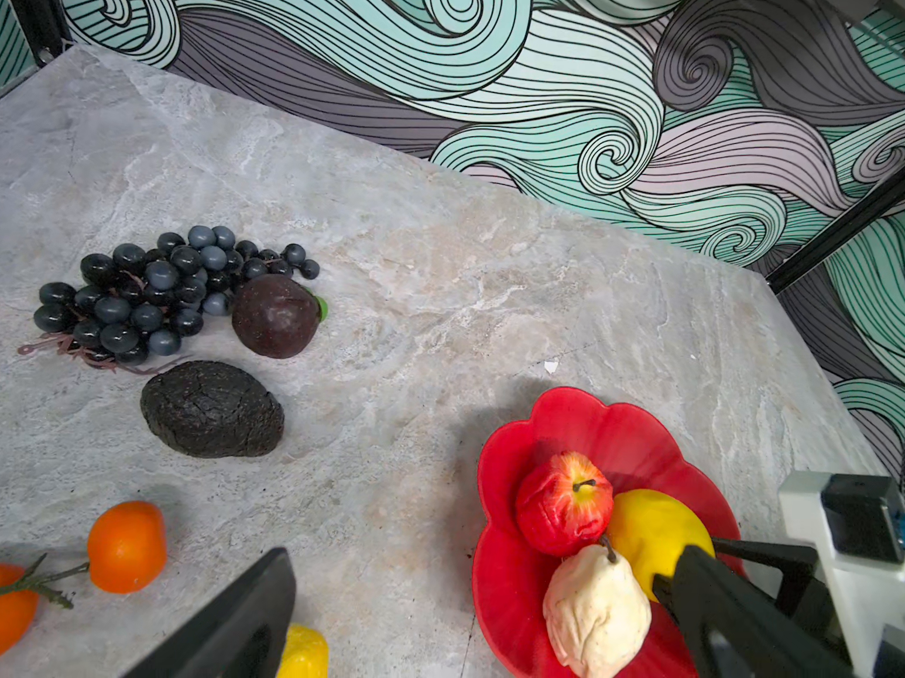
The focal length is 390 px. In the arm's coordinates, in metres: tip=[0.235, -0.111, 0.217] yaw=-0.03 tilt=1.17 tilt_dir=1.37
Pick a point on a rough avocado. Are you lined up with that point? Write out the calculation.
Rough avocado: at (210, 410)
Going straight down, the gripper lands at: (355, 634)
Error right in the picture ≈ -0.112 m
Error up in the picture ≈ 0.100 m
Picture right, in the arm's axes = (cos(yaw), sin(yaw)) = (cos(-0.03), sin(-0.03)) = (1.000, -0.030)
Picture up, in the arm's axes = (-sin(yaw), cos(yaw)) = (0.030, 1.000)
Move = error right × picture right + error up × picture up = -0.112 × (1.000, -0.030) + 0.100 × (0.030, 1.000) = (-0.109, 0.103) m
Target = tip + move = (0.235, -0.111) + (-0.109, 0.103) = (0.126, -0.008) m
Distance to move = √((-0.109)² + 0.103²) = 0.150 m
Lined up (within 0.02 m)? 0.150 ≥ 0.02, so no
